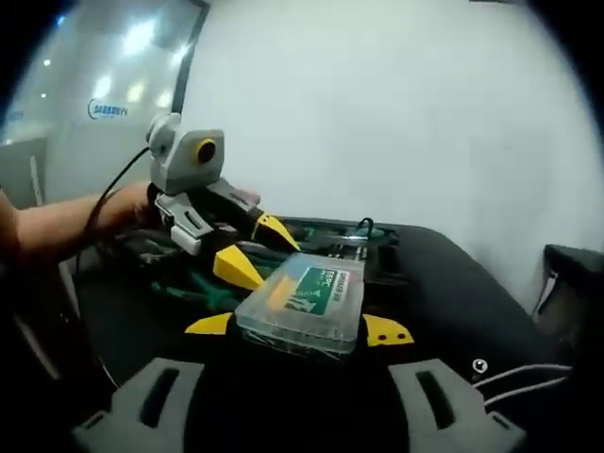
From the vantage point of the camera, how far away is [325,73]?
578mm

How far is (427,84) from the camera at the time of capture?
457mm

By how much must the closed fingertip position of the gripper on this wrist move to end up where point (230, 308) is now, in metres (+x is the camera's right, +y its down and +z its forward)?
(-0.069, 0.013, 0.019)

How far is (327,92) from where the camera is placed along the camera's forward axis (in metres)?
0.595

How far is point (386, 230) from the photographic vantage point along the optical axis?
387 millimetres

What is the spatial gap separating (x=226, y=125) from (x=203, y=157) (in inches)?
29.54

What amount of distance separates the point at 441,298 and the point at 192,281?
259 millimetres

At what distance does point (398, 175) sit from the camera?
583mm

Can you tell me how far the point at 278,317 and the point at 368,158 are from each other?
2.025 ft

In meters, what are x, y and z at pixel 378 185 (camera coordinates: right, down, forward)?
(0.259, -0.131, 0.615)

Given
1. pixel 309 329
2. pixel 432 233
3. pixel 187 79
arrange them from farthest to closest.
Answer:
pixel 187 79 > pixel 432 233 > pixel 309 329

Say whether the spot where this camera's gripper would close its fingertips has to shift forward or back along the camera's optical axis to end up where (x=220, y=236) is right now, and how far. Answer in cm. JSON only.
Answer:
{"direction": "forward", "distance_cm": 3.6}

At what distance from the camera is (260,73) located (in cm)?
66.0

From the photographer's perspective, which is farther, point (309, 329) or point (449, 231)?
point (449, 231)

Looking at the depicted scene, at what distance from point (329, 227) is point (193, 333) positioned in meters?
0.379

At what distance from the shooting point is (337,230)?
413 mm

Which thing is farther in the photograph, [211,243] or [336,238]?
[336,238]

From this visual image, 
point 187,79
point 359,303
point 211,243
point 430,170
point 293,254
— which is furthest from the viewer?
point 187,79

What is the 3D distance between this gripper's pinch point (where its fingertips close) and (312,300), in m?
0.006

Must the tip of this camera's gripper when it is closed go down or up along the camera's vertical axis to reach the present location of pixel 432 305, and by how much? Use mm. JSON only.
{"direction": "down", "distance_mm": 21}

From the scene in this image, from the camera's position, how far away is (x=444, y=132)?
19.04 inches

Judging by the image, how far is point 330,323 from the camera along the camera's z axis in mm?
104

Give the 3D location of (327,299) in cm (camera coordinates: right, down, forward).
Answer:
(1.8, 5.0, 12.7)

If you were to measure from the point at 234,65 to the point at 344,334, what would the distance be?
1073mm

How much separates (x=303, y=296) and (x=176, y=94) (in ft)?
4.186

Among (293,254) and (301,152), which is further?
(301,152)

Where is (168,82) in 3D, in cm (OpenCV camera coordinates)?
(-75.6, -81.5, 72.7)
